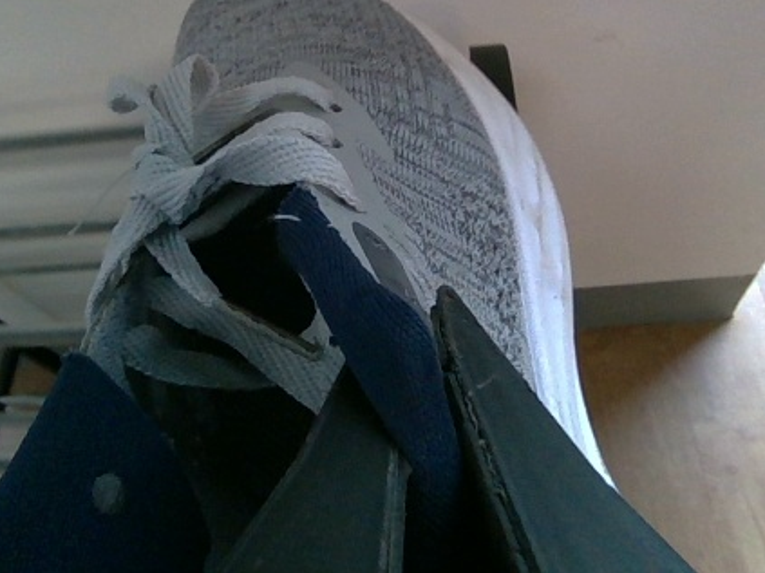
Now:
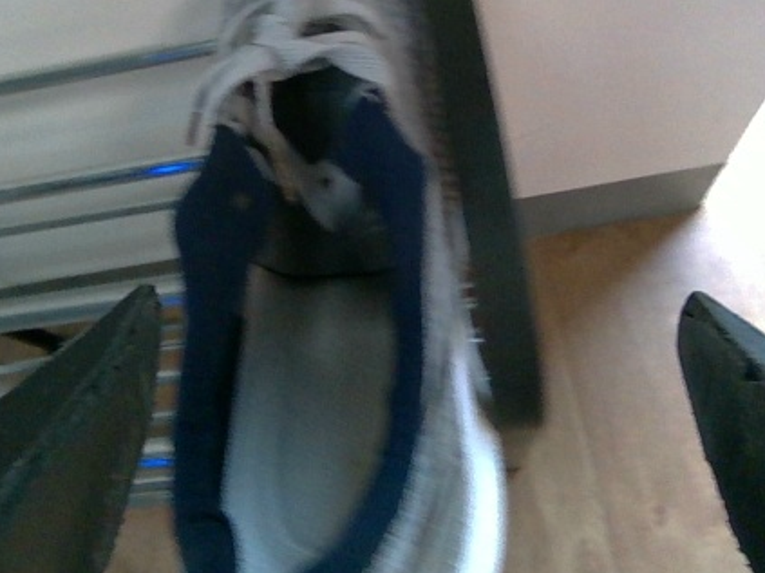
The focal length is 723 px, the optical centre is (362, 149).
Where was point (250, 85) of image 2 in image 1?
moved
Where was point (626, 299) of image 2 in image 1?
[651, 402]
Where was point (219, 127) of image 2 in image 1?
moved
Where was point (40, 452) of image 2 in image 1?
on the gripper
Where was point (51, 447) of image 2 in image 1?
on the gripper
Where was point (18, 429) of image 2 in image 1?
on the gripper
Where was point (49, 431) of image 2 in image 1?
on the gripper
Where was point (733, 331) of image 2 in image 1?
on the gripper
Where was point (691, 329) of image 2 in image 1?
on the gripper
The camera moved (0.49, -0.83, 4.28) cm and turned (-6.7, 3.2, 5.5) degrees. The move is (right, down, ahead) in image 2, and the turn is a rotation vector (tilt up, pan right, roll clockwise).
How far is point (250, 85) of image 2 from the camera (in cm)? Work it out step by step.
In image 1: it moved, so can't triangulate
Depth: about 21.9 cm
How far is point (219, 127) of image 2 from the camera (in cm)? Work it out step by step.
In image 1: it moved, so can't triangulate
Depth: about 20.7 cm
